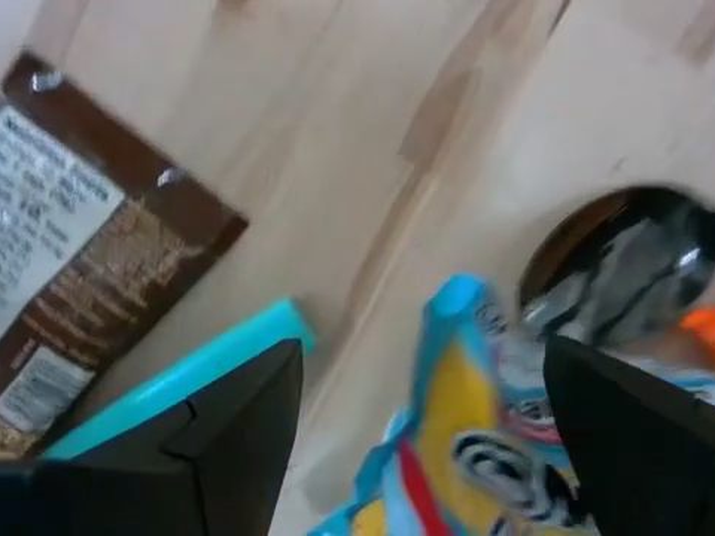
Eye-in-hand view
(1) between the brown sachet at [43, 253] and the dark spoon at [647, 258] which is further from camera
Solution: the brown sachet
(2) How far is point [598, 279] from where the picture was taken? No need to be exact. Write numbers in words.
Solution: twelve centimetres
(3) How far does the camera sit from point [490, 502]? No need to be exact. Write numbers in words.
Solution: ten centimetres
(4) From where this photo was taken, how far away is point [298, 495]? No need to be exact. Write numbers in words.
Solution: seventeen centimetres
(5) Give me the range from the camera to point [21, 67]. No need to be exact. Write numbers in words.
Solution: fourteen centimetres
(6) Work out how far point [215, 273] is from the camera's viewpoint. No need to be exact. Write numbers in words.
Solution: fifteen centimetres
(7) Report the depth value at point [380, 246]. No need to be exact. Write numbers in words.
Solution: fifteen centimetres
